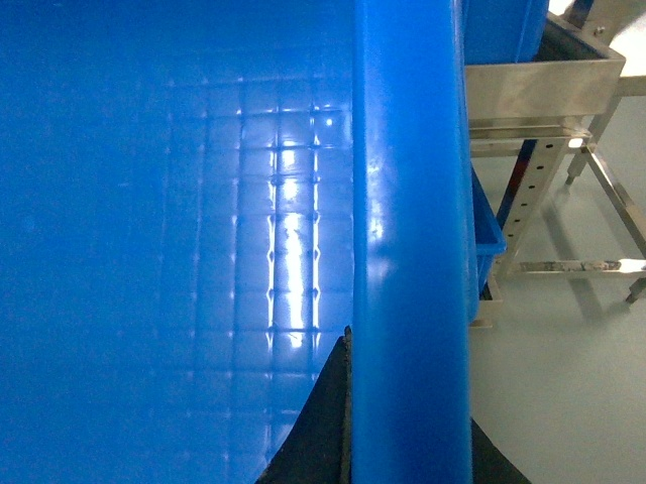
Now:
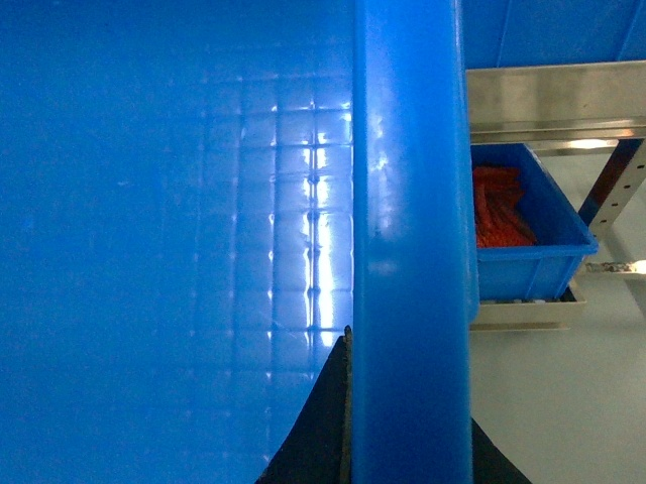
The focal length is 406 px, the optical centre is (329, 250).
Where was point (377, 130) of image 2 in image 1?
moved
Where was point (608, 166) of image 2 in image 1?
[516, 167]
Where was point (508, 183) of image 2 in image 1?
hidden
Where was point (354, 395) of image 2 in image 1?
on the gripper
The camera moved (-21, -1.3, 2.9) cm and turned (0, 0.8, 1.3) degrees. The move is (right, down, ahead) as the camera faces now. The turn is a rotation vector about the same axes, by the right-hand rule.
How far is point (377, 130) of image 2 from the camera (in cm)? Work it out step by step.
Same point in image 1: it moved, so can't triangulate
Depth by eye ≈ 6.7 cm
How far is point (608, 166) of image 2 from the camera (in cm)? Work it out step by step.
Same point in image 1: (516, 167)
Lens distortion: small
With the camera's turn undone = (516, 167) rotated by (0, -0.8, -1.3) degrees = (507, 163)
Disparity in x = 507 − 608 = -101 px
Pixels from centre = 507 − 329 = 178 px
Depth = (focal length × move right − pixels from centre × move ahead) / disparity = (406 × (-21) − 178 × 2.9) / (-101) = (-8526 − 516.2) / (-101) = -9042.2 / (-101) = 89.5 cm
